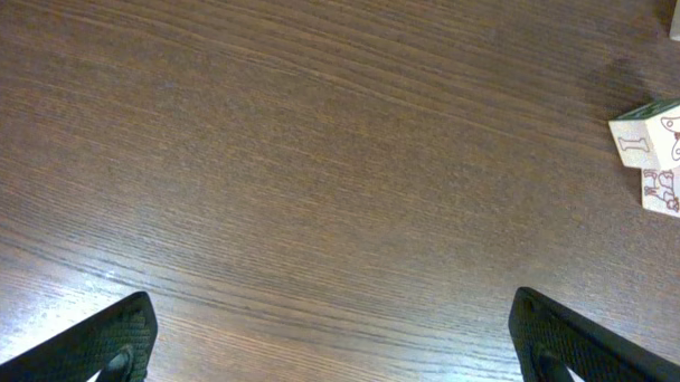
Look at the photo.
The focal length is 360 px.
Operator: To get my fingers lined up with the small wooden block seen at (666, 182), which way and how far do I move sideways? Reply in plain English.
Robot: The lateral shift required before the jaws line up with the small wooden block seen at (666, 182) is 189 millimetres to the right.
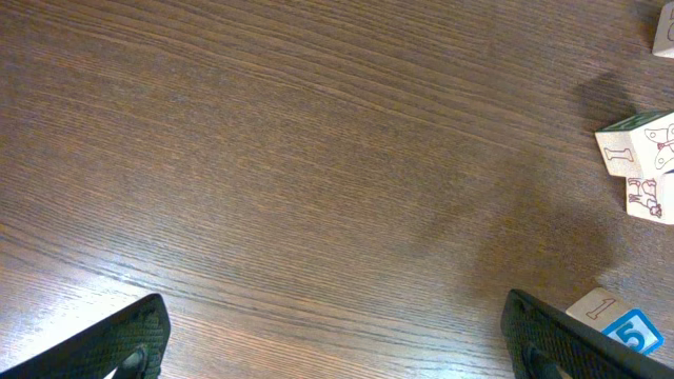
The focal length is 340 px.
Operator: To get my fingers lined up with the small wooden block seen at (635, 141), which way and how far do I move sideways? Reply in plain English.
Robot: The lateral shift required before the jaws line up with the small wooden block seen at (635, 141) is 172 millimetres to the right.
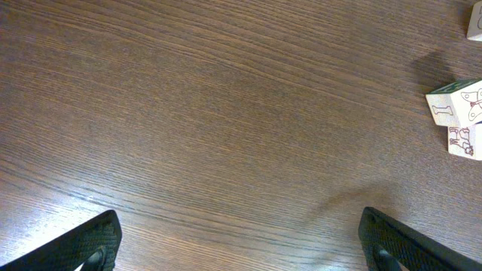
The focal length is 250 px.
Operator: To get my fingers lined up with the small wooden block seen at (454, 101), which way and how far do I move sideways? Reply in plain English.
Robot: The lateral shift required before the jaws line up with the small wooden block seen at (454, 101) is 172 millimetres to the right.
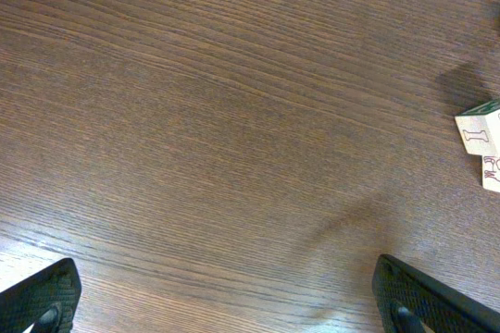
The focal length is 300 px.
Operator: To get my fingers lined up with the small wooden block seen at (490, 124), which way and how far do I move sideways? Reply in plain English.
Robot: The lateral shift required before the jaws line up with the small wooden block seen at (490, 124) is 172 millimetres to the right.
